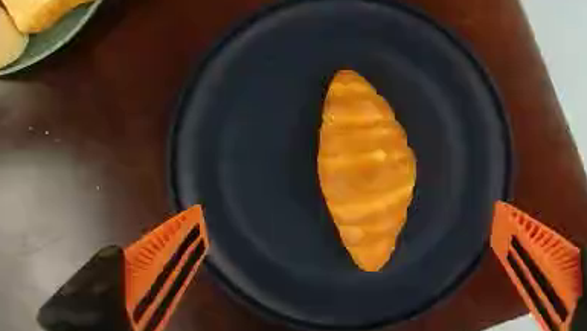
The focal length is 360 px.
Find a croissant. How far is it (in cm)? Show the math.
Position in the image: (366, 159)
Endpoints: (366, 81), (366, 270)
Size in pixels = 270 - 81 = 189 px
True size ≈ 13.6 cm
Distance from the camera = focal length · true size / size in pixels = 360 · 13.6 / 189 = 25.9 cm
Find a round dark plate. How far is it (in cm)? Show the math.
Position in the image: (247, 118)
Endpoints: (264, 310), (414, 10)
Size in pixels = √((414 - 264)² + (310 - 10)²) = 335 px
True size ≈ 25.7 cm
Distance from the camera = focal length · true size / size in pixels = 360 · 25.7 / 335 = 27.6 cm
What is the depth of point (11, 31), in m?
0.260
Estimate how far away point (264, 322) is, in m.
0.302
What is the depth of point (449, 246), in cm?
28.4
